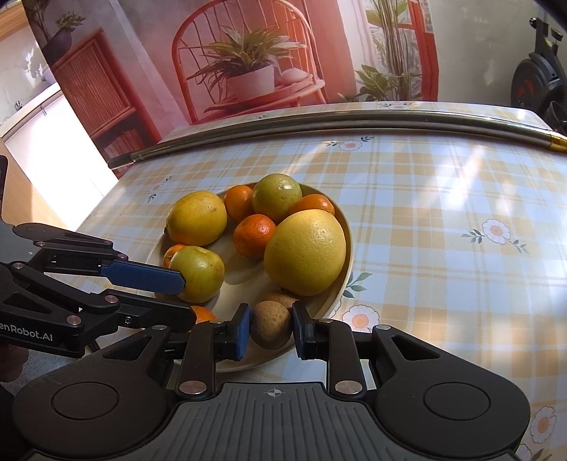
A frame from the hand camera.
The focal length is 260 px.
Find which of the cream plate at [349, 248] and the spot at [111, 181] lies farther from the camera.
spot at [111, 181]
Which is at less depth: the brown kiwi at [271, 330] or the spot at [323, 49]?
brown kiwi at [271, 330]
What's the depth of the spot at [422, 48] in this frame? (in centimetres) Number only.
60.7
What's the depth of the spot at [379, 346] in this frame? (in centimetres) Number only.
7.6
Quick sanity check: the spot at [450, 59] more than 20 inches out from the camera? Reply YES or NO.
YES
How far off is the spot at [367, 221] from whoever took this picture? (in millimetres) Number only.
232
